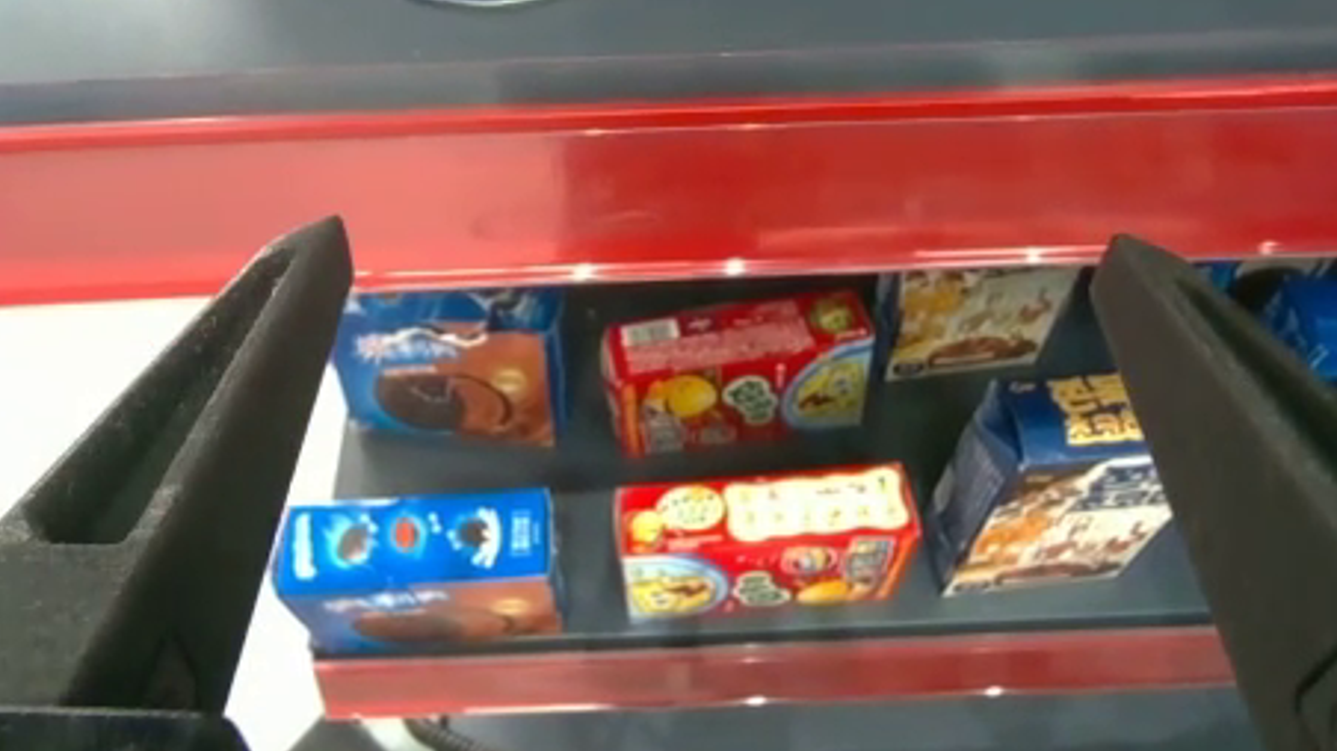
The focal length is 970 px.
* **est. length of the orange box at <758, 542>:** 5.9 in.
